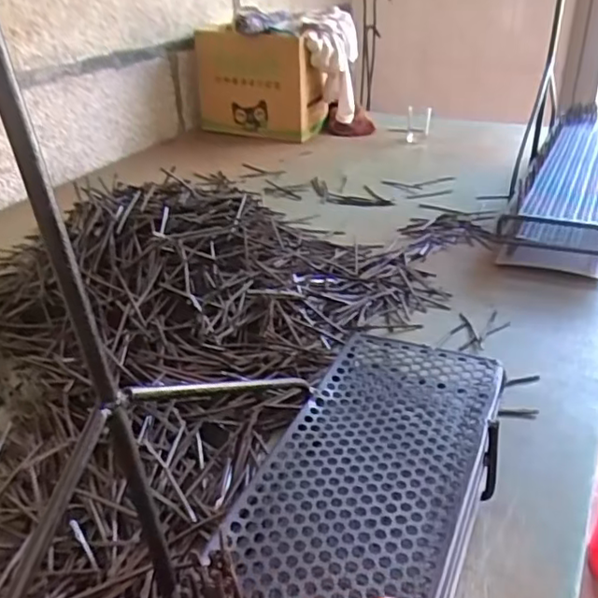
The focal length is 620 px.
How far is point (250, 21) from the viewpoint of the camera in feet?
4.736

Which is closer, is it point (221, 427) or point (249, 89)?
point (221, 427)

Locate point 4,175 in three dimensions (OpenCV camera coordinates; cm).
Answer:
(-56.9, -23.9, 119.4)

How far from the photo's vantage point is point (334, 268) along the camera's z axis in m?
0.890

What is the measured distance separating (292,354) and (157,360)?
5.75 inches

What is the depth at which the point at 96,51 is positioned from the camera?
53.90 inches

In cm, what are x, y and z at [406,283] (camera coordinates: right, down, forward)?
(15.2, -2.2, 87.1)

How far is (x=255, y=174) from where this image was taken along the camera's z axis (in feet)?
4.420

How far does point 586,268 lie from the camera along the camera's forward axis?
34.22 inches

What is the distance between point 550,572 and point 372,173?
39.00 inches

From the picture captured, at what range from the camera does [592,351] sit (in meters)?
0.730

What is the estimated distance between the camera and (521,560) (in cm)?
47.3

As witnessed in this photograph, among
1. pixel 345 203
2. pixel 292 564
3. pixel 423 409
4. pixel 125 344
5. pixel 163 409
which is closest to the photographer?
pixel 292 564

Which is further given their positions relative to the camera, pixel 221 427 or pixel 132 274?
pixel 132 274

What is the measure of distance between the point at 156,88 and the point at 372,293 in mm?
1009

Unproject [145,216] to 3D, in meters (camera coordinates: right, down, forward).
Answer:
(-0.201, -0.108, 0.808)

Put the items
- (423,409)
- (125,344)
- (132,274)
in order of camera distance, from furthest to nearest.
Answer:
(132,274) > (125,344) > (423,409)

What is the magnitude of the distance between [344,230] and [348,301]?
0.271 m

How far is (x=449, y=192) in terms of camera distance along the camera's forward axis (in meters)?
1.217

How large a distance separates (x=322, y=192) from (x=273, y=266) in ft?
1.495

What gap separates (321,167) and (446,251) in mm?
499

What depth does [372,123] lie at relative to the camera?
64.43 inches

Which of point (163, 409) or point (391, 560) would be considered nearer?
point (391, 560)
